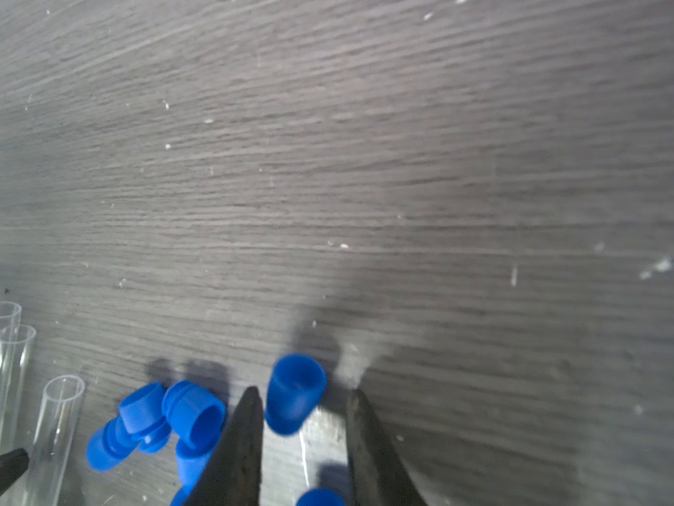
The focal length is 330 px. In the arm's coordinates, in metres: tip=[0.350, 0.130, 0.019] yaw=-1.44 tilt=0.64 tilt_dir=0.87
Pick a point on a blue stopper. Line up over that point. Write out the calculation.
Blue stopper: pixel (300, 379)
Where the gripper would land: (328, 390)
Offset right in the picture ~ -0.002 m
Offset up in the picture ~ 0.008 m
Picture right, in the arm's axes = (cos(yaw), sin(yaw)) = (cos(-1.44), sin(-1.44)) = (0.130, -0.991)
Picture up, in the arm's axes = (-sin(yaw), cos(yaw)) = (0.991, 0.130)
Move = offset right * picture right + offset up * picture up = -0.002 * (0.130, -0.991) + 0.008 * (0.991, 0.130) = (0.008, 0.003) m
Goal = tip + move = (0.350, 0.130) + (0.008, 0.003) = (0.358, 0.133) m
Length of the move = sqrt(0.008**2 + 0.003**2) = 0.009 m
Lined up before the move (within 0.02 m)? 0.009 < 0.02, so yes
